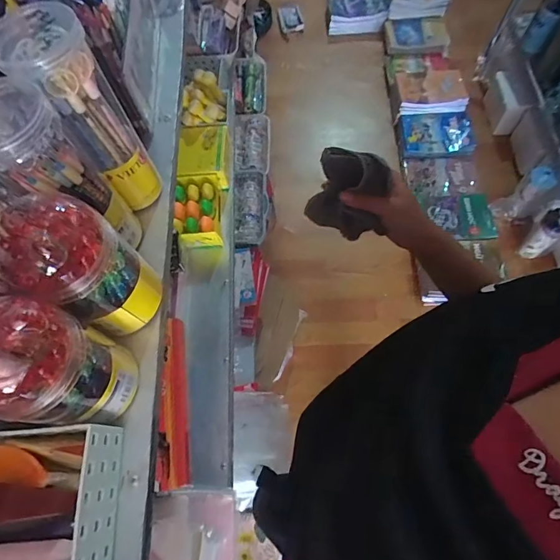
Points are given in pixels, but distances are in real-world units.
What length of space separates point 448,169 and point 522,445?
5.203ft

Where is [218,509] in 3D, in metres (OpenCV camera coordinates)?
(-0.095, 0.354, 0.619)

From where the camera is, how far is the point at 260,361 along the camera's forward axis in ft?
3.931

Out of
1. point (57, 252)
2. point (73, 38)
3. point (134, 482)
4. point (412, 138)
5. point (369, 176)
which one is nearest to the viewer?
point (57, 252)

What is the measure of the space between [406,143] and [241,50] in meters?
0.723

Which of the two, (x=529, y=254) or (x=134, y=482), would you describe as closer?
(x=134, y=482)

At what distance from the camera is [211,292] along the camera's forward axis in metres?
0.803

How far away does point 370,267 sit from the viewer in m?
1.487

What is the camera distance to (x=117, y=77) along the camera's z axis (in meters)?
0.406

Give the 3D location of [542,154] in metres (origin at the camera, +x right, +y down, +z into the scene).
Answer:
(0.990, -0.472, 1.517)

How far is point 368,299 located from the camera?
1.450 metres

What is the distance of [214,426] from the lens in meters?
0.700

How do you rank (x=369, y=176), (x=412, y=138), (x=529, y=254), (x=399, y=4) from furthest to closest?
(x=399, y=4), (x=412, y=138), (x=529, y=254), (x=369, y=176)

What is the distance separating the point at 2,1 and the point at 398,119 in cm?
157.8

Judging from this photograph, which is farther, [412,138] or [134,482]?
[412,138]

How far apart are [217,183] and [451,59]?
155.4 cm

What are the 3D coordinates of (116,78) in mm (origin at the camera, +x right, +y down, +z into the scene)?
(-165, -203, 406)

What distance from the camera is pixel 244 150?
1322 mm

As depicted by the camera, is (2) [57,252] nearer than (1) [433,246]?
Yes

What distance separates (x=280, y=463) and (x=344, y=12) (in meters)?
1.866

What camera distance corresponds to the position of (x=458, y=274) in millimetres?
465

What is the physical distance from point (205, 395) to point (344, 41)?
6.094 ft

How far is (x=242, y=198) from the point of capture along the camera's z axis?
1.250m
